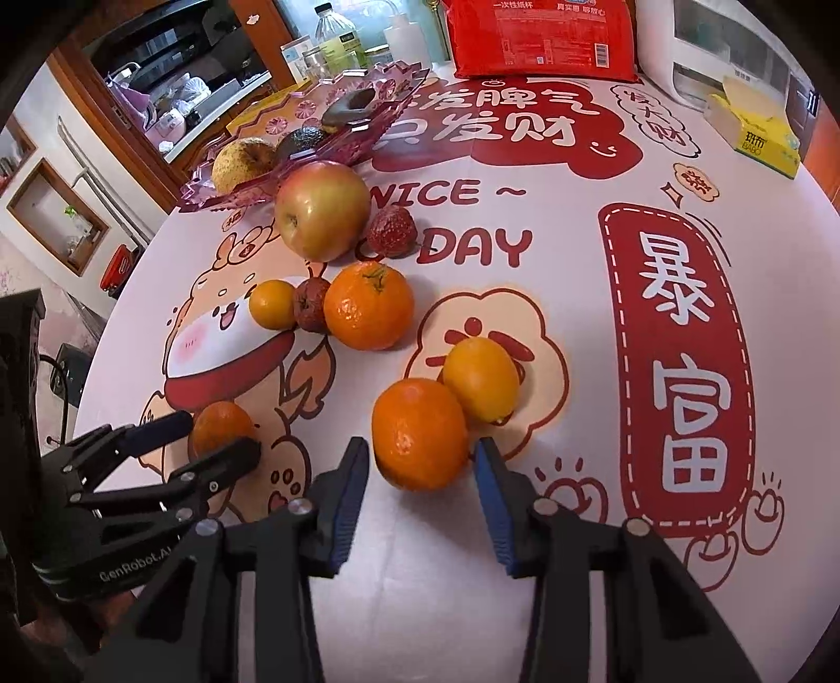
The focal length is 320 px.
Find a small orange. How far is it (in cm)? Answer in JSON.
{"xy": [418, 423], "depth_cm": 10.9}
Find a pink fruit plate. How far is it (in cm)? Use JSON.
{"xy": [202, 193], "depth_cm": 24.4}
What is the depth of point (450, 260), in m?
0.187
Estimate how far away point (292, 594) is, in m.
0.047
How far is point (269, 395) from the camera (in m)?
0.180
